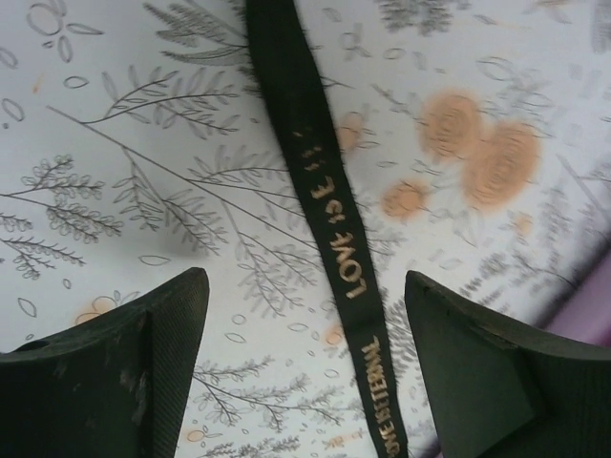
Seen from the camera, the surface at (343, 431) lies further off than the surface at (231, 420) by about 4 centimeters.
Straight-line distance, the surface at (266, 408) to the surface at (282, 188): 13 centimeters.
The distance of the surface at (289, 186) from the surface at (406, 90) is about 6 centimeters.
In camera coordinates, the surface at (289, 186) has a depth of 16 centimeters.
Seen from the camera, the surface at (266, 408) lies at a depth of 21 centimeters.
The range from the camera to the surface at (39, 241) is 14 centimeters.
